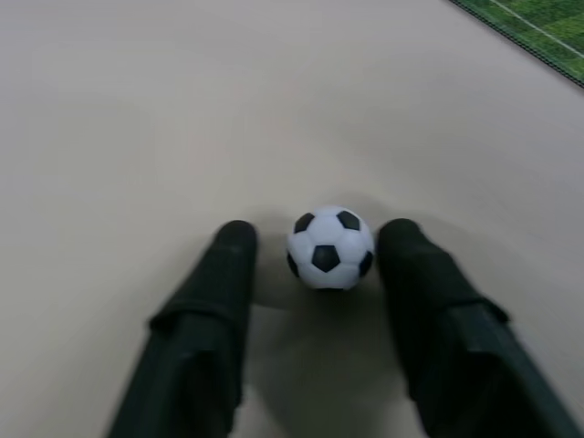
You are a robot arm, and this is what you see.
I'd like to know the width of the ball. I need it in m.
0.023 metres
